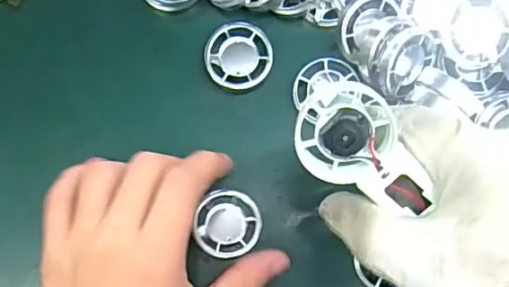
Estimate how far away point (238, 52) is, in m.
0.325
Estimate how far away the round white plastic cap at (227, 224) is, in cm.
31.7
